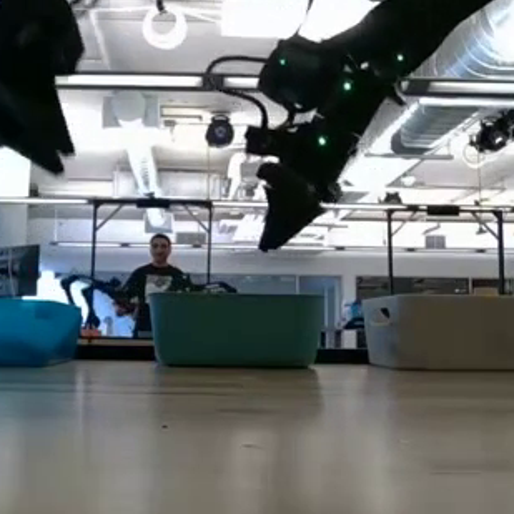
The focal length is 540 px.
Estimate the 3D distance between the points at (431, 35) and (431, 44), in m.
0.014
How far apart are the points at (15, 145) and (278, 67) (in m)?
0.309
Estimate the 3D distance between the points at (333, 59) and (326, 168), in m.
0.120
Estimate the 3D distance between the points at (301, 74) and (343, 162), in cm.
10.6
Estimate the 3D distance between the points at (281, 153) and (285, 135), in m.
0.020
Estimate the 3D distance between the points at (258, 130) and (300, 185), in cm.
10.0
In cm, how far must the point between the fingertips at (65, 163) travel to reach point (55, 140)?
2.7
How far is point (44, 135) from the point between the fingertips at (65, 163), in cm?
3.3
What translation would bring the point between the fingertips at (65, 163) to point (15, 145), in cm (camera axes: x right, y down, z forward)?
-4.5, -1.7, 0.4
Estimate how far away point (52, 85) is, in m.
0.448
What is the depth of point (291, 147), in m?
0.593
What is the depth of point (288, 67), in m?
0.599
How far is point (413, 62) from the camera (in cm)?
56.7
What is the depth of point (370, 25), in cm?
53.8
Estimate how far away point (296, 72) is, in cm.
59.3
